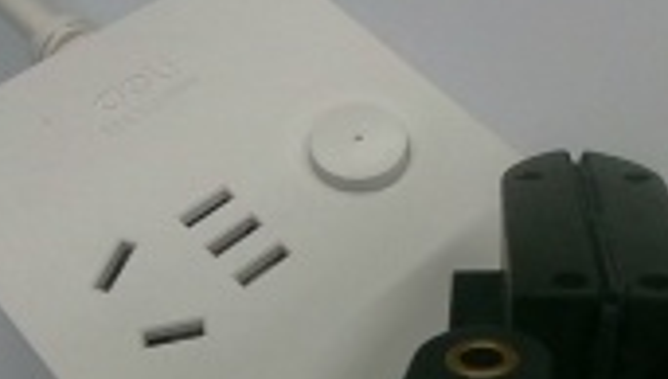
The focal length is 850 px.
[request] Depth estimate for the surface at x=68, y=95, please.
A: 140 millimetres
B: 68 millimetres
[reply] A
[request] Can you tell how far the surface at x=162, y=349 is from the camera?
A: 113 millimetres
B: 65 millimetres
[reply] A
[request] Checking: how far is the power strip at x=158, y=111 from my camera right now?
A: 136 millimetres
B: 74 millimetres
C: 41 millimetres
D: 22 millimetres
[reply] A
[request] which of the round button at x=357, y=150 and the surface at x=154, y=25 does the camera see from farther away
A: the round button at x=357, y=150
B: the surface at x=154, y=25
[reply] B
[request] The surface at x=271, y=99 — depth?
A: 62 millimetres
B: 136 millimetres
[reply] B
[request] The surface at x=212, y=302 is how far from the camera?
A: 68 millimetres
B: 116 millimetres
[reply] B
